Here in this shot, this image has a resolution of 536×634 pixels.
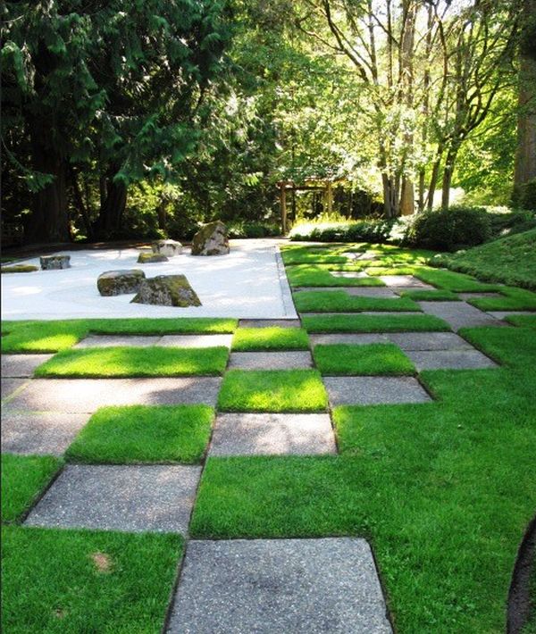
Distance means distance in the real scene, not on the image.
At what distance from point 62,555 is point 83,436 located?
120 centimetres

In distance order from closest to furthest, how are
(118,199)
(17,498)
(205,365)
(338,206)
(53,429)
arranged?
(17,498)
(53,429)
(205,365)
(118,199)
(338,206)

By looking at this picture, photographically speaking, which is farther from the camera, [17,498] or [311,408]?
[311,408]

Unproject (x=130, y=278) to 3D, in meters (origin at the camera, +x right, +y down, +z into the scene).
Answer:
(-2.26, -0.64, 8.73)

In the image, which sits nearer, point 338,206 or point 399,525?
point 399,525

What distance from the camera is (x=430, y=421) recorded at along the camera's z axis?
3.61 m

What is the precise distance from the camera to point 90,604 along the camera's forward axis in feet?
6.43

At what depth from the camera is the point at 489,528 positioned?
245cm

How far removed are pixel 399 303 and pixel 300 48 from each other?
14472 millimetres

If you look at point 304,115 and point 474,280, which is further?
point 304,115

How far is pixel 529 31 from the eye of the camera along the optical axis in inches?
290

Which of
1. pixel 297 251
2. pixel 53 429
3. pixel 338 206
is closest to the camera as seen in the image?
pixel 53 429

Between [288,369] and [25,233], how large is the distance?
17.6 metres

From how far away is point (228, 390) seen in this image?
13.8 feet

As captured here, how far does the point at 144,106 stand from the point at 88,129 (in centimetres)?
172

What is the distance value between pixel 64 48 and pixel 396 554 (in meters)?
11.5

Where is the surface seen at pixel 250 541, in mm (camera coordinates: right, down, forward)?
(-78, 1011, 2385)

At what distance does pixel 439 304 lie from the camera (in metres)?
7.93

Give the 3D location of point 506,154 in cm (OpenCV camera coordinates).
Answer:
(815, -556, 1806)

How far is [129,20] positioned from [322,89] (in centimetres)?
667

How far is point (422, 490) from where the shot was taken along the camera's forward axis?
2.77 metres

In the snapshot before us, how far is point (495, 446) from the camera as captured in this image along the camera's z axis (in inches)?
128

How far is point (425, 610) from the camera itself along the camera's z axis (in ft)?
6.49
